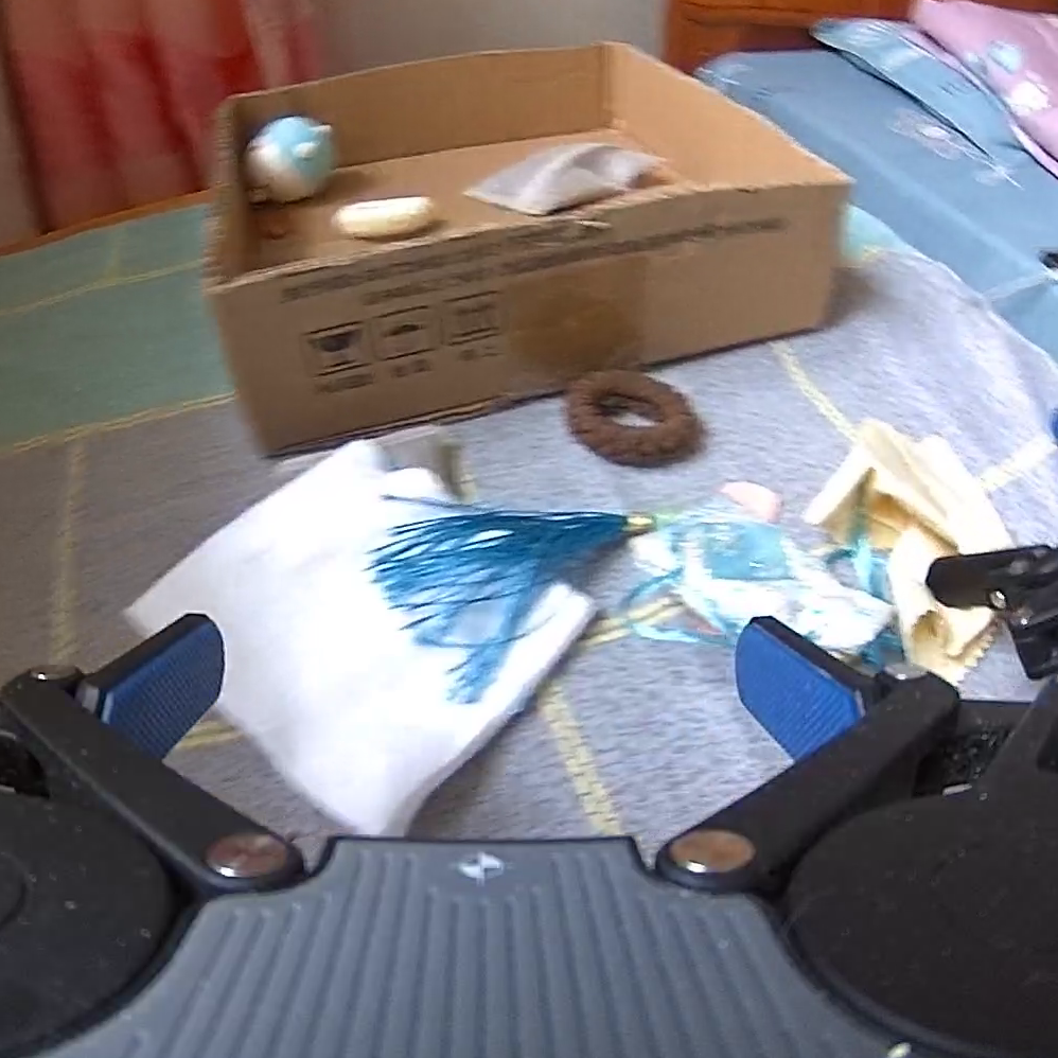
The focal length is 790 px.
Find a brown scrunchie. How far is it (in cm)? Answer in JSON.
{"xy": [603, 395], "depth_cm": 29.8}
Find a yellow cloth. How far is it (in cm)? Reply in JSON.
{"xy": [921, 500], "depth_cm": 23.5}
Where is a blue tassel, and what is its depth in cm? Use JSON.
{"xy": [438, 567], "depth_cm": 22.6}
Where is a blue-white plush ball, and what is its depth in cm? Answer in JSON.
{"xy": [291, 156], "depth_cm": 40.2}
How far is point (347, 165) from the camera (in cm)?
47.2
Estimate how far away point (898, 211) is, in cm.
78.4
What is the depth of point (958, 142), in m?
0.853
